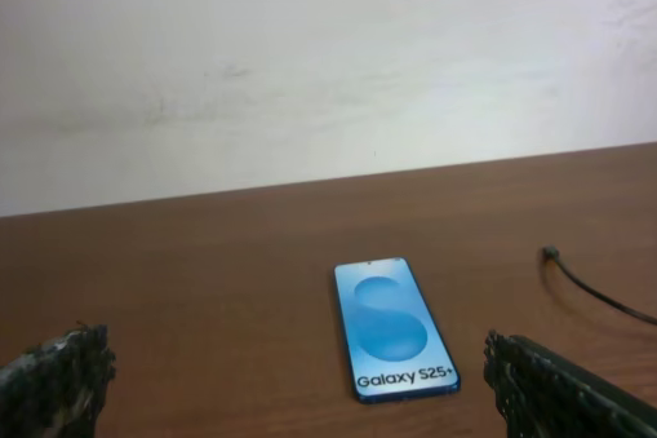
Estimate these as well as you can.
Depth aside, aligning with the phone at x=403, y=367 needs a move of seventy millimetres right and one hundred sixty-nine millimetres down.
The remaining forward travel before the fingers are even with the phone is one hundred fifty-three millimetres.
